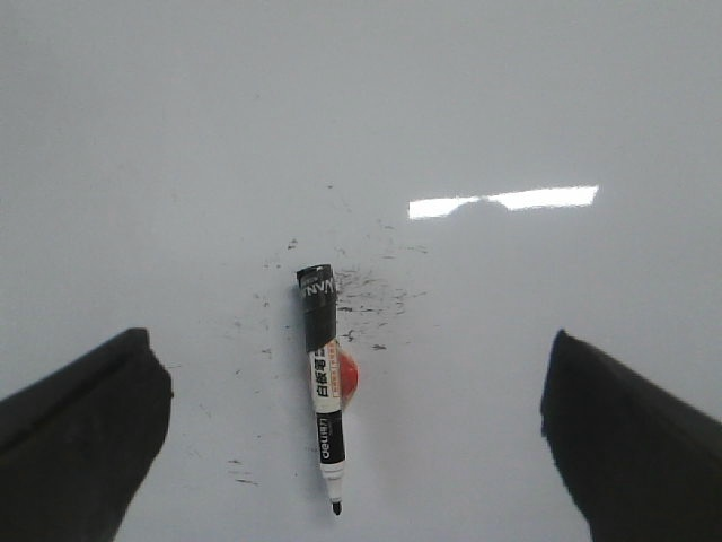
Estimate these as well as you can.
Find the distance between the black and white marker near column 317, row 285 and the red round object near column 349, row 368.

It's about 5.7 cm.

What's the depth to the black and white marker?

Around 31.0 cm.

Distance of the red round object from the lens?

Around 32.9 cm.

